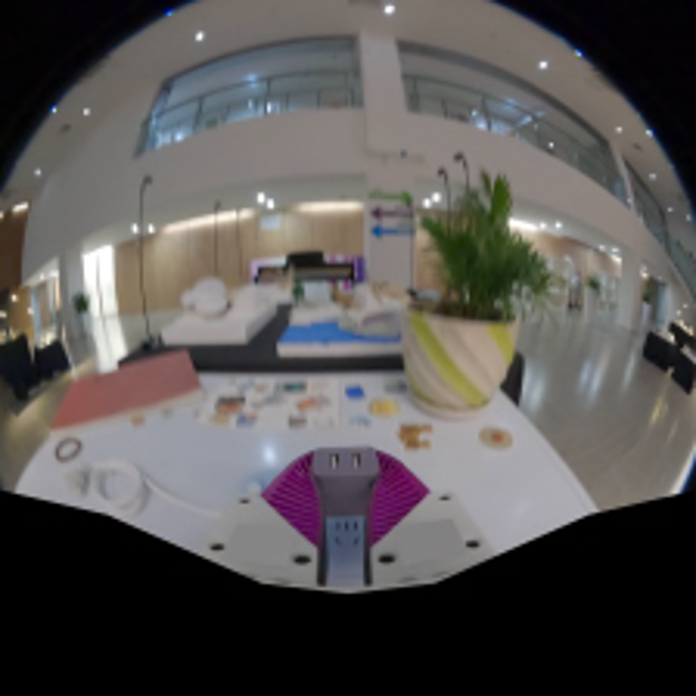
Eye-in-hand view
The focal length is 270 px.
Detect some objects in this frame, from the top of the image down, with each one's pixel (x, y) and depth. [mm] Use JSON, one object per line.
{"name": "white architectural model", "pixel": [212, 315], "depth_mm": 854}
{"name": "green potted plant", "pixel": [458, 349], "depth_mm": 310}
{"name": "striped plant pot", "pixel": [455, 365], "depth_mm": 319}
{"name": "sticker sheet", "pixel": [278, 402], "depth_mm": 426}
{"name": "yellow round object", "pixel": [380, 408], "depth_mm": 410}
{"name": "round wooden coaster", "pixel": [498, 439], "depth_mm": 316}

